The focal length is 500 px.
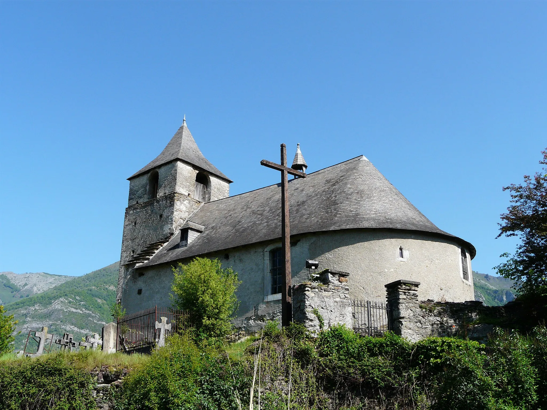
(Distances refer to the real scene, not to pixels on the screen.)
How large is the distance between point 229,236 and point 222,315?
5.11m

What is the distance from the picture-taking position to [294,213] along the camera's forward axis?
21625mm

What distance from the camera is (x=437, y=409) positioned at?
934cm

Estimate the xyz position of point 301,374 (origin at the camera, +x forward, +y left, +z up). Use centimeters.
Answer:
(1134, -63, -386)

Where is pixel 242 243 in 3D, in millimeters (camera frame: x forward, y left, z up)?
(20969, 1294, -1619)

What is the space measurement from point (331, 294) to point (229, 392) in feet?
12.6

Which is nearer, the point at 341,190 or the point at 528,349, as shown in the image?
the point at 528,349

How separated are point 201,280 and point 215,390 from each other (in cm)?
781

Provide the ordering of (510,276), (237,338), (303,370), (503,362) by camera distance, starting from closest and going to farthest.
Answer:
(503,362)
(303,370)
(510,276)
(237,338)

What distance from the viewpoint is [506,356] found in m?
9.24

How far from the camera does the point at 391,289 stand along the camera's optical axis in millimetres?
13914

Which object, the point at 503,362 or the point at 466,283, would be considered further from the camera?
the point at 466,283

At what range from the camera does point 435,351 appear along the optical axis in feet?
35.4

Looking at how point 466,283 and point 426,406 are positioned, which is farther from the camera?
point 466,283

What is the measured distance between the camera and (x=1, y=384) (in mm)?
12680

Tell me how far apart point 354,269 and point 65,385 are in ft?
33.1

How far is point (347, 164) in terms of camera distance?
22.9 m

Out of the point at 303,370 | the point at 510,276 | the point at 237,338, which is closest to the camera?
the point at 303,370

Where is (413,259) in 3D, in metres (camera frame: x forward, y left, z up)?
(18.33, -5.13, -2.00)

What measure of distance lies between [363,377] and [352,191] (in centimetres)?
1050

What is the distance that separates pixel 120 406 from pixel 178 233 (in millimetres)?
15539

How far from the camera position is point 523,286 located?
47.9ft

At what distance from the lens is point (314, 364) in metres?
11.5
